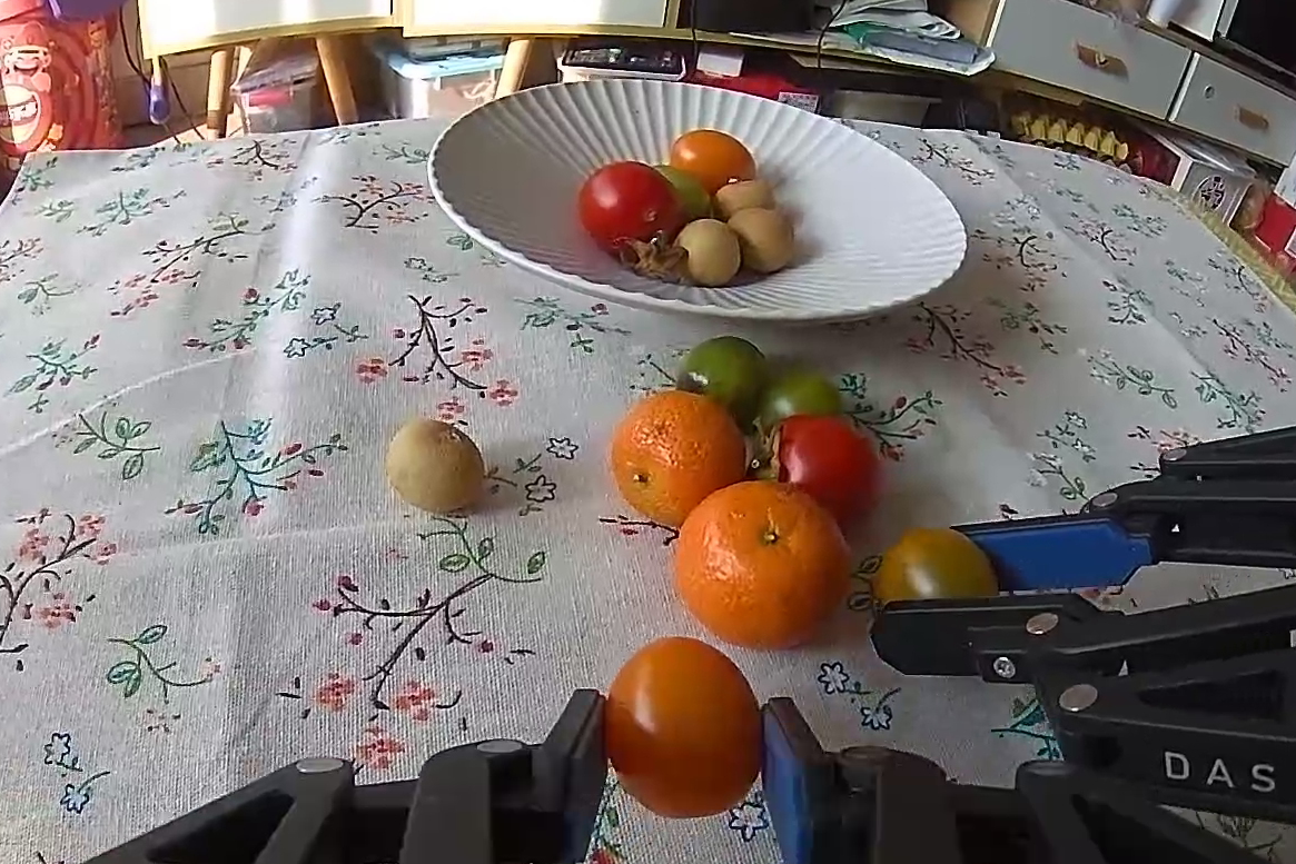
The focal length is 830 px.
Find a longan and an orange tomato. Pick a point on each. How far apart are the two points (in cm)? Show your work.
Longan: at (435, 464), depth ≈ 20.7 cm
Orange tomato: at (682, 727), depth ≈ 13.6 cm
Gap across the image ≈ 8.0 cm
Depth gap = 20.7 - 13.6 = 7.1 cm
Total distance = √(gap across the image² + depth gap²) = √(8.0² + 7.1²) = 10.7 cm
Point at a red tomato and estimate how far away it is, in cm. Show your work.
Pixel: (827, 466)
Edges: (782, 429), (875, 494)
Span in the image = √((875 - 782)² + (494 - 429)²) = 113 px
Physical span ≈ 3.0 cm
Distance from the camera = focal length · physical span / span in the image = 830 · 3.0 / 113 = 22.0 cm
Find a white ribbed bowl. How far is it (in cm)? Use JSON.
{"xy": [852, 264], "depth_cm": 30.0}
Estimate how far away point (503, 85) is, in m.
1.061
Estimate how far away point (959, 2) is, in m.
1.114
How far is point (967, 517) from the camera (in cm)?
24.3
